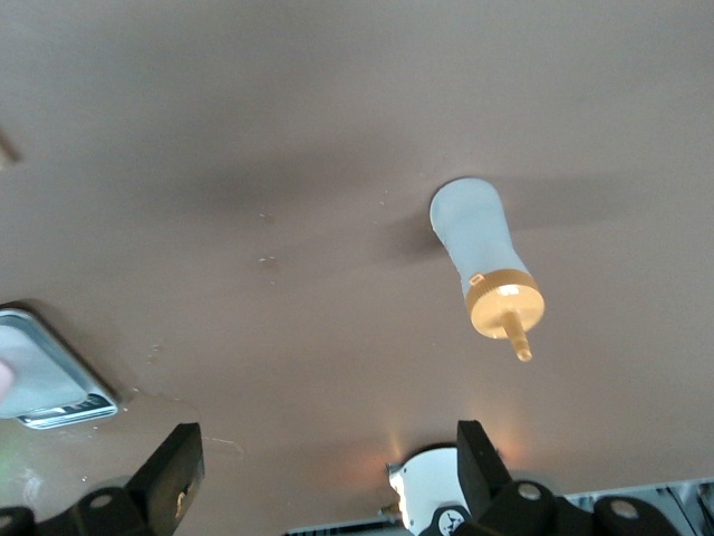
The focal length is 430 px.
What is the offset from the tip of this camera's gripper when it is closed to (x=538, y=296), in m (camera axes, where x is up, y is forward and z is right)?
(0.041, 0.142, 0.138)

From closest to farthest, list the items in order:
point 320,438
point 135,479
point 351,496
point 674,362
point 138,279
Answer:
point 135,479, point 138,279, point 674,362, point 320,438, point 351,496

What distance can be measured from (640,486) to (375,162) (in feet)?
2.634

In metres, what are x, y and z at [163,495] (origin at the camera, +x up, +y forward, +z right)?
(-0.063, 0.119, -0.055)

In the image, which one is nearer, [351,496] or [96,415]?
[96,415]

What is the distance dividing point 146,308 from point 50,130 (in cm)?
21.7

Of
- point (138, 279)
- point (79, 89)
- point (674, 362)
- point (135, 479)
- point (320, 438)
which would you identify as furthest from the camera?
point (320, 438)

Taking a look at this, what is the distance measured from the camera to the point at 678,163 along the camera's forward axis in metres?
0.411

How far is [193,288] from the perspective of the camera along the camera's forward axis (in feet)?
1.630

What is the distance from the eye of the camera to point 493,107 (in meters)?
0.379

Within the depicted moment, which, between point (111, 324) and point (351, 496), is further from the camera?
point (351, 496)

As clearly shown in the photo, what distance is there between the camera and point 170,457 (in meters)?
0.124

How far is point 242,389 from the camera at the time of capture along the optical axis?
1.991 feet

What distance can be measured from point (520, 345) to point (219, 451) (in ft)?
1.909

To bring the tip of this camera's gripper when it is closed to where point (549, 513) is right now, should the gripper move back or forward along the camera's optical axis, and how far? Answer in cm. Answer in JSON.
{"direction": "back", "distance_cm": 6.7}

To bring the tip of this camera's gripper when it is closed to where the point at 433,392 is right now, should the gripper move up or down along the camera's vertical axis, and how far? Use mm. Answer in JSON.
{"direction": "down", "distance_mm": 115}

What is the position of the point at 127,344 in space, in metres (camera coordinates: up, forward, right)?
(-0.096, 0.551, -0.298)

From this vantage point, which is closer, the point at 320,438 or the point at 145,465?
the point at 145,465

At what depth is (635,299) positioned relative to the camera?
515 millimetres

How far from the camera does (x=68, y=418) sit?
60.5cm

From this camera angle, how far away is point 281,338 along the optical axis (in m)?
0.547

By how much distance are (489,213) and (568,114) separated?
11.7cm

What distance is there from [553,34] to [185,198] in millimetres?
360

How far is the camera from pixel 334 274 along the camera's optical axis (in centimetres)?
48.7

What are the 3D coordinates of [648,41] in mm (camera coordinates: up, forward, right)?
(185, 348, 235)

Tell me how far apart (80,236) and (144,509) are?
43.0 cm

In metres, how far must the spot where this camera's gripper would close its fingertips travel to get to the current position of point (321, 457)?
0.610
